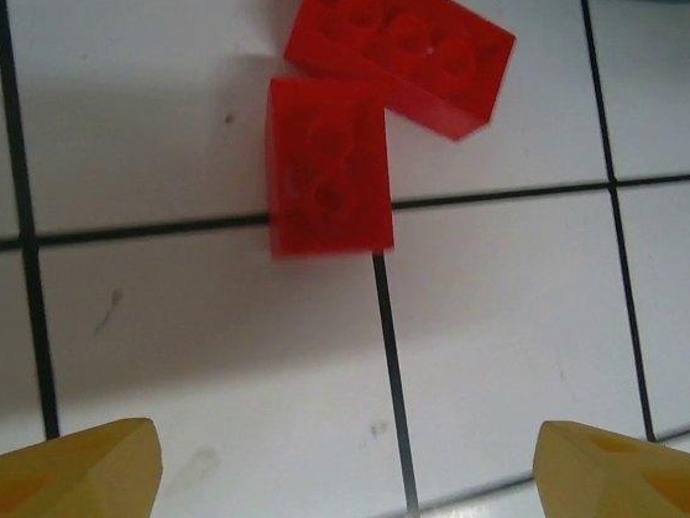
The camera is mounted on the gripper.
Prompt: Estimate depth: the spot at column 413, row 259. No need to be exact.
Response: roughly 16 centimetres

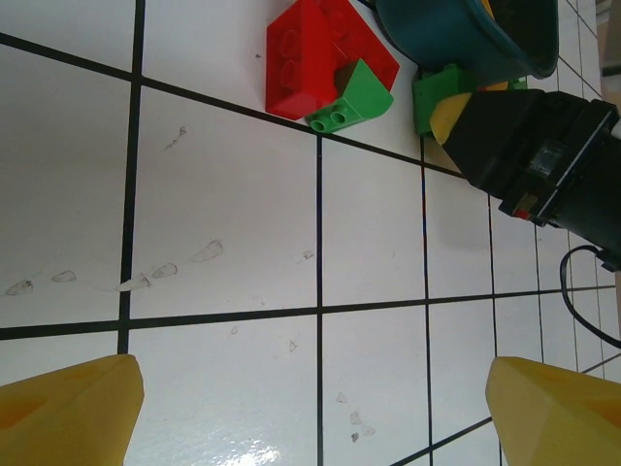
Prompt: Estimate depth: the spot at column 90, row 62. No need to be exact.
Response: roughly 15 centimetres

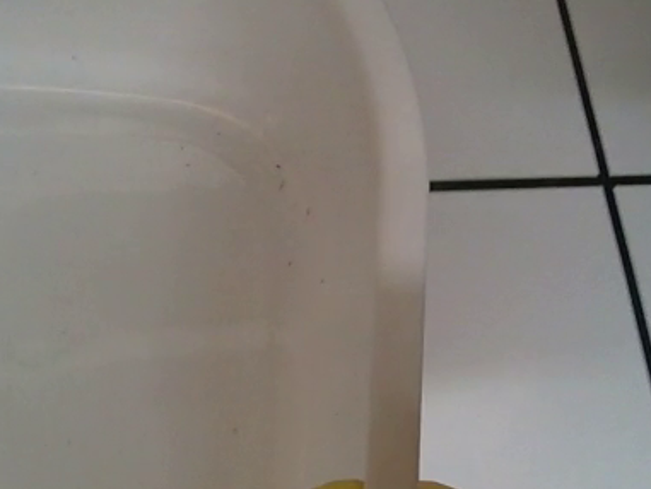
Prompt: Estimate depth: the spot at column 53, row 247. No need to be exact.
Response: roughly 17 centimetres

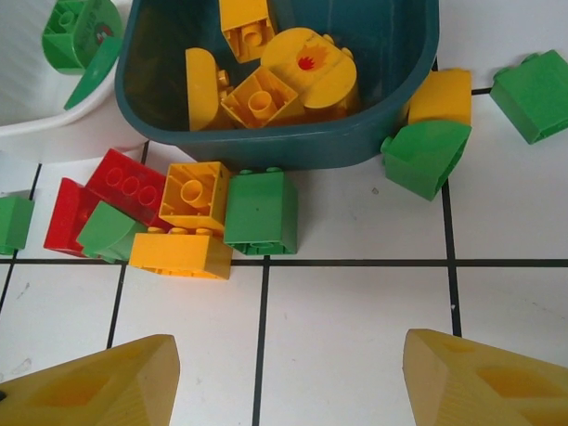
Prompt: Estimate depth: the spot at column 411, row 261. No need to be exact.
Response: roughly 19 centimetres

